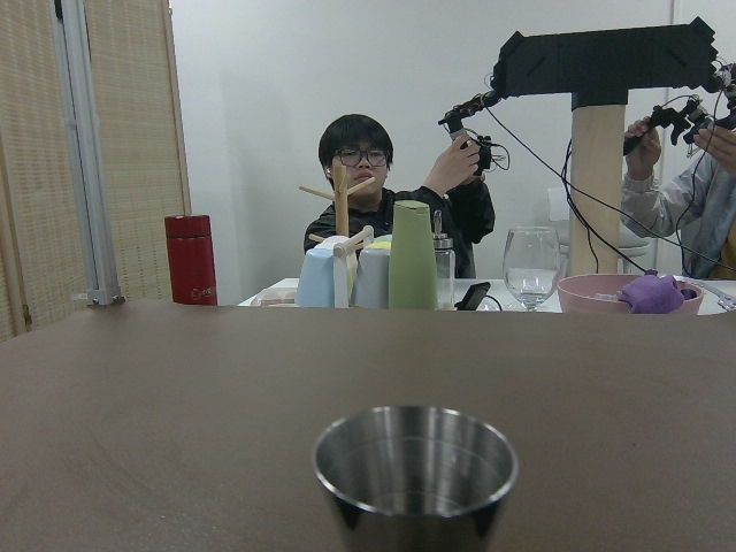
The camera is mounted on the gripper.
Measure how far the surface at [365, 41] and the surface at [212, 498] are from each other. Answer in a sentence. The straight-line distance between the surface at [365, 41] and the surface at [212, 498] is 244.0 cm.
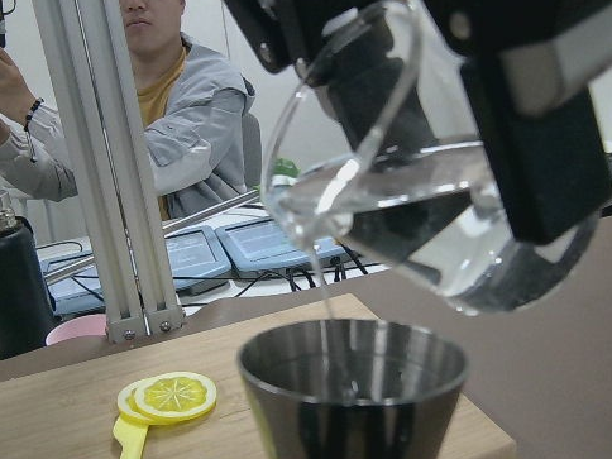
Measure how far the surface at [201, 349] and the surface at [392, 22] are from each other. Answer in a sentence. The straight-line distance between the surface at [201, 349] and the surface at [392, 22] is 39.7 cm.
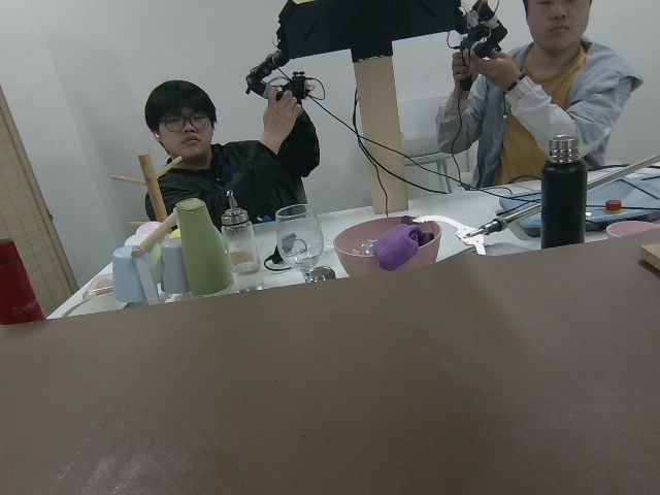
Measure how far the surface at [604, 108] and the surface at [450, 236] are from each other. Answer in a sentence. The straight-line distance between the surface at [604, 108] and the surface at [450, 236] is 67.3 cm.
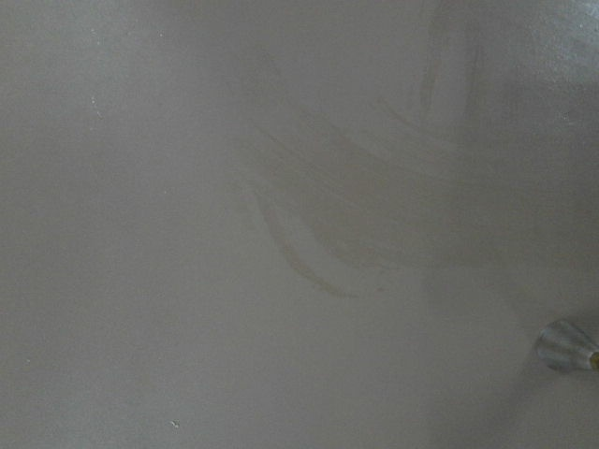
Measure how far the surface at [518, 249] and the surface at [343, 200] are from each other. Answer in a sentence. The straight-line distance between the surface at [518, 249] and the surface at [343, 200] is 15.3 cm.
